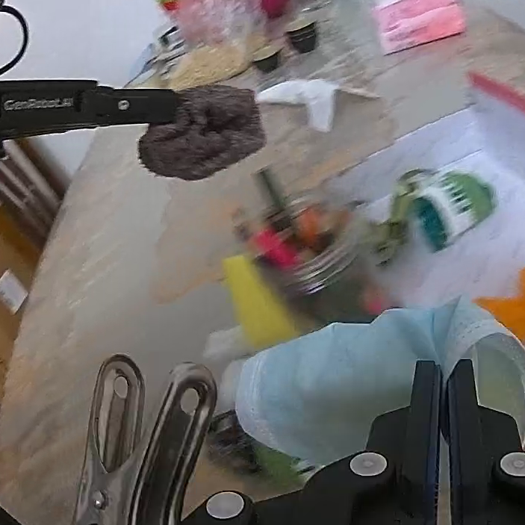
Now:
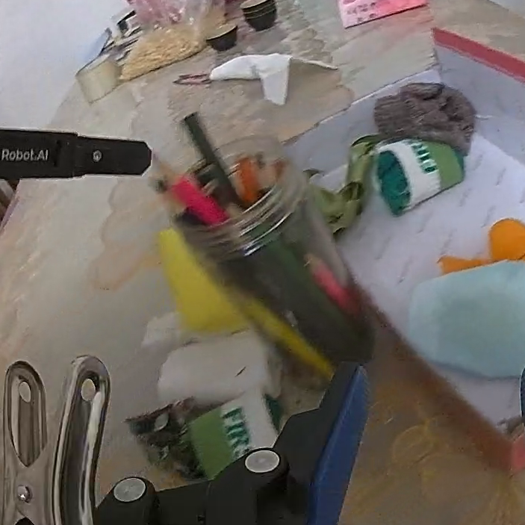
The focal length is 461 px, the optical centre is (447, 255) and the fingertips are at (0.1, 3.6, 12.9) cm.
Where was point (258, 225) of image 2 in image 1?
[324, 270]
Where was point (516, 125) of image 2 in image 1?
out of view
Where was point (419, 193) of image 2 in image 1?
[455, 231]
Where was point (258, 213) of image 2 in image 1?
[325, 261]
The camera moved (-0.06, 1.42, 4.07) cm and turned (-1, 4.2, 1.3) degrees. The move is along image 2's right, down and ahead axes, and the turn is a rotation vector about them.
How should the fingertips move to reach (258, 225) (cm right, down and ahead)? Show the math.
Same point in image 1: (324, 270)
Lens distortion: large, but it mostly cancels out here
Corrected for the turn = (324, 270) rotated by (1, -4.2, -1.3) degrees = (287, 265)
Disparity in y = 265 − 225 = 40 px
Pixels from centre = 265 − 255 = 10 px
Depth = (focal length × move down − pixels from centre × move ahead) ÷ disparity = (461 × 1.42 − 10 × 4.07) ÷ 40 = (654.62 − 40.7) ÷ 40 = 613.92 ÷ 40 = 15.3 cm
Right of the camera ≈ -6.7 cm
Down from the camera ≈ -1.0 cm
From the fingertips = (right, down, depth) − fingertips = (-6.7, -1.0, 15.3) − (0.1, 3.6, 12.9) = (-6.8, -4.6, 2.4) cm
Between the fingers? no
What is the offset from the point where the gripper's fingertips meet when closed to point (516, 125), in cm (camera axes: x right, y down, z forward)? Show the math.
Same point in image 1: out of view, so can't triangulate
Estimated depth ≈ 33.7 cm
Right of the camera ≈ 5.2 cm
Down from the camera ≈ -9.8 cm
From the fingertips = (right, down, depth) − fingertips = (5.2, -9.8, 33.7) − (0.1, 3.6, 12.9) = (5.1, -13.4, 20.8) cm
Between the fingers? no
